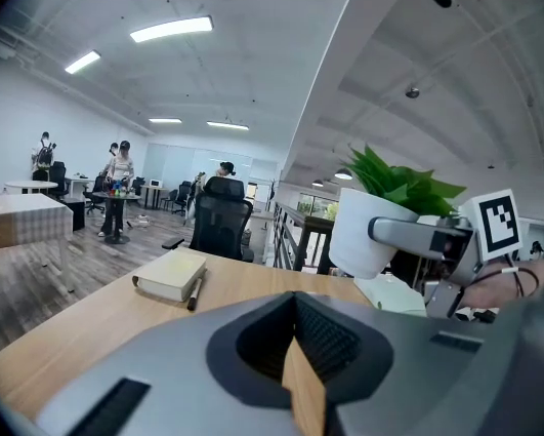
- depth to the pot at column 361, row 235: 0.149 m.
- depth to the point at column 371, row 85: 1.980 m.
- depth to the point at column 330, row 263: 0.785 m.
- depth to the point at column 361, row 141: 3.900 m.
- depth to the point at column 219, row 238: 1.328 m.
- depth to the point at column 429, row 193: 0.109 m.
